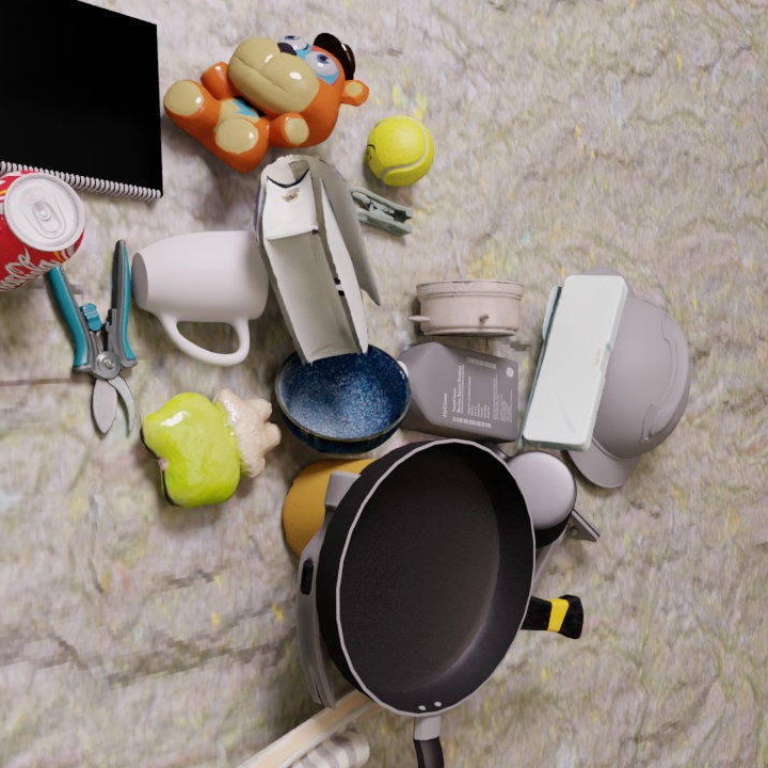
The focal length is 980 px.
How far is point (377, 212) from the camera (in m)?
0.92
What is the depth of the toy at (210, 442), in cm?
77.3
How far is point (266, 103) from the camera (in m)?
0.78
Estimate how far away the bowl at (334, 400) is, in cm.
83.9
